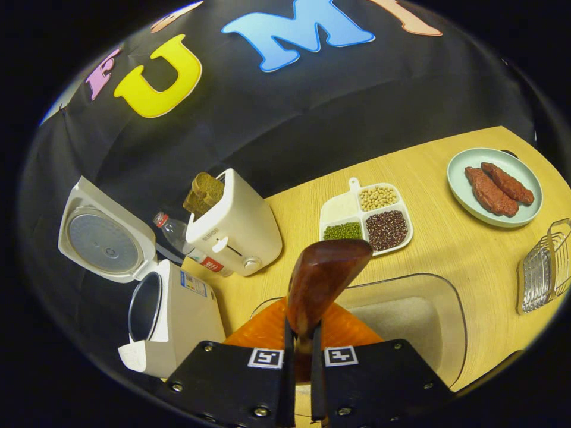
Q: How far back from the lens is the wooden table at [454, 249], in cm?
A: 18.9 centimetres
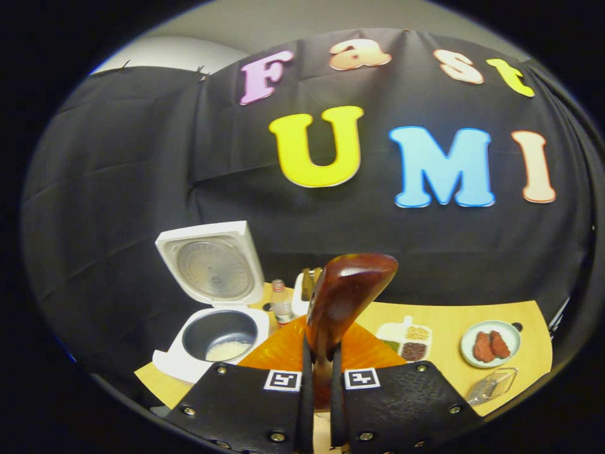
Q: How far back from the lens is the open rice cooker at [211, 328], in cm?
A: 44.1 centimetres
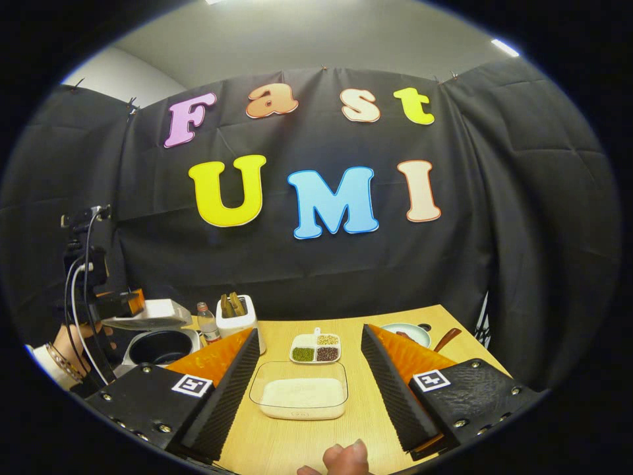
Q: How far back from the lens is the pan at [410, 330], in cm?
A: 61.5 centimetres
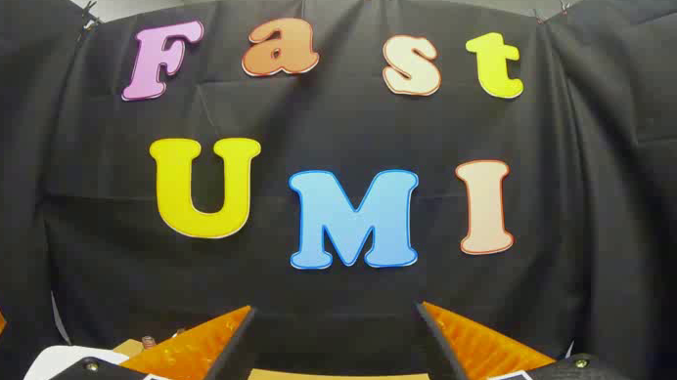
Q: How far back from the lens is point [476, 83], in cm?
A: 92.7 centimetres
